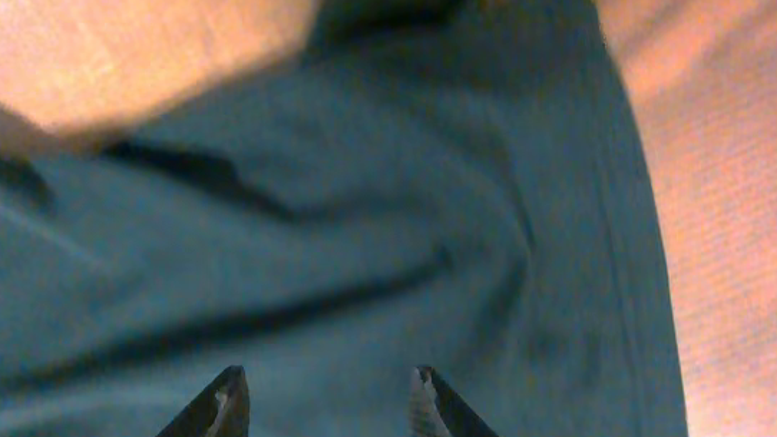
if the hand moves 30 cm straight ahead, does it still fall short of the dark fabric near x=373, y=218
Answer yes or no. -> No
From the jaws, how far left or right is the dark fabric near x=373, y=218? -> Approximately 1.9 cm to the right.
